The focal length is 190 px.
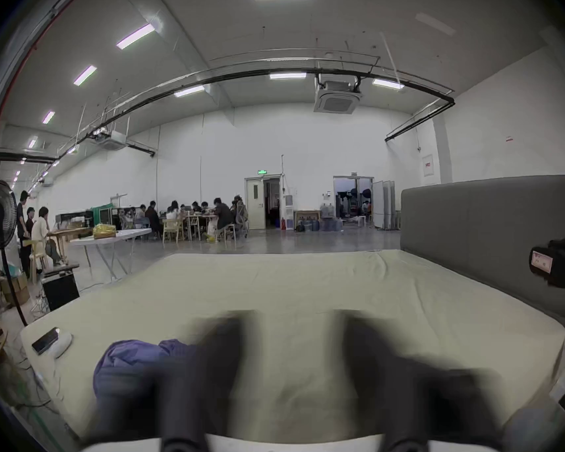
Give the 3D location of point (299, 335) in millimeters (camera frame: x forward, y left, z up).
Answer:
(480, -46, -315)

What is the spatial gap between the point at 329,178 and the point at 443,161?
4.87m

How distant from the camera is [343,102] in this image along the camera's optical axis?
11.749 feet

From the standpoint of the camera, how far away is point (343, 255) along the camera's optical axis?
4.350 ft

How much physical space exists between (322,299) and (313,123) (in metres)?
7.62

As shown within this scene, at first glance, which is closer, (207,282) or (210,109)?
(207,282)

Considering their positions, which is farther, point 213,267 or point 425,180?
point 425,180

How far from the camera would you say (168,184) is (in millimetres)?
7231

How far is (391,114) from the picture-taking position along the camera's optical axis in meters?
6.46

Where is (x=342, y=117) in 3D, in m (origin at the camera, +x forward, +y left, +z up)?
(6.684, -2.453, 4.516)

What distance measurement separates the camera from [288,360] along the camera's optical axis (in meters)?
0.38

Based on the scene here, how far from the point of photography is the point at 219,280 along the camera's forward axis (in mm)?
928

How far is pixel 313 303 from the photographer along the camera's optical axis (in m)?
0.67

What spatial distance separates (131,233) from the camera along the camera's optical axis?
42.13 inches

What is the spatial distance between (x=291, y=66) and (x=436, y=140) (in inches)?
238.09

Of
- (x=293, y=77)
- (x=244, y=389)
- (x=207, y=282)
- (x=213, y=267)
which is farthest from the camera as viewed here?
(x=293, y=77)

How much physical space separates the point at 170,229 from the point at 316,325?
5317 millimetres

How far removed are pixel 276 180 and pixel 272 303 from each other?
6.88 m

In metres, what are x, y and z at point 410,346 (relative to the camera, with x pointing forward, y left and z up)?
(0.349, -0.336, -0.318)

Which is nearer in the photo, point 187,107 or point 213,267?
point 213,267

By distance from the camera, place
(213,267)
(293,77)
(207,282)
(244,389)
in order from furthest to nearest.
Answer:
1. (293,77)
2. (213,267)
3. (207,282)
4. (244,389)

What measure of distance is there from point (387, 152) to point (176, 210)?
26.642 feet

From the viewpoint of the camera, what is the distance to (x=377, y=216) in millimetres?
6645
